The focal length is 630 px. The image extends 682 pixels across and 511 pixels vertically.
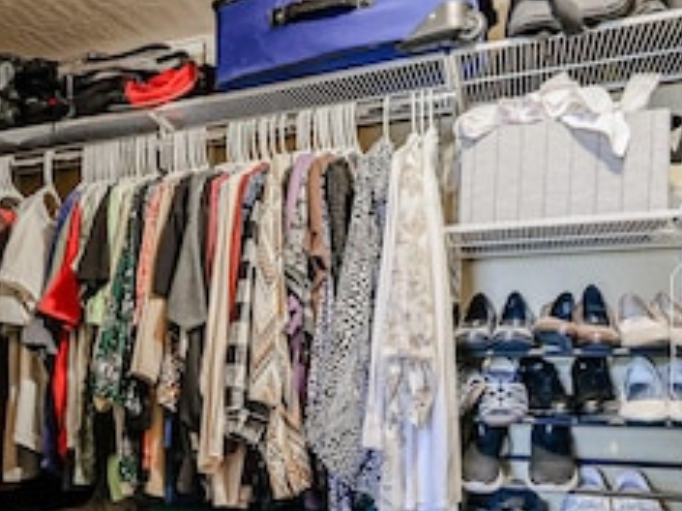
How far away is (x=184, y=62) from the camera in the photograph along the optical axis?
173 centimetres

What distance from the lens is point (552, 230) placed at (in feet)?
4.62

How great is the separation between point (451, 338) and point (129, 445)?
75cm

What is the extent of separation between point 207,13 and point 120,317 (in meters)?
0.98

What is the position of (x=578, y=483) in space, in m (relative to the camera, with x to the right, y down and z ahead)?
(0.49, 0.50, 1.32)

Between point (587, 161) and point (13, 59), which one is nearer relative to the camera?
point (587, 161)

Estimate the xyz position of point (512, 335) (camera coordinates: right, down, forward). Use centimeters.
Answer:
(33, 18, 127)

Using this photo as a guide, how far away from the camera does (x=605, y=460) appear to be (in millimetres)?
1471

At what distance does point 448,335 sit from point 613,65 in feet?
2.45

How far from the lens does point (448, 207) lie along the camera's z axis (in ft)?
5.52

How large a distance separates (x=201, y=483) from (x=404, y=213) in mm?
718

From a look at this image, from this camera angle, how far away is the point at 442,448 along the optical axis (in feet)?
3.76

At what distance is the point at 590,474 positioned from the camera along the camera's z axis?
141cm

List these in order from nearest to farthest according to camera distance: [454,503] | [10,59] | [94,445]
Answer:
[454,503] < [94,445] < [10,59]

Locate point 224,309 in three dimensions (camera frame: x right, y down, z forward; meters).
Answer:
(-0.25, 0.13, 1.29)

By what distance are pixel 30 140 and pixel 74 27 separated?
38 centimetres

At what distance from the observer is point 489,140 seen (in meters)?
1.40

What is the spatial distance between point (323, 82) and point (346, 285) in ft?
1.61

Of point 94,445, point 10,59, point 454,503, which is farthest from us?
point 10,59

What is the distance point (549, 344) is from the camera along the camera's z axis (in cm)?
128

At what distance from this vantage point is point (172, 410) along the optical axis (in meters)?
1.29
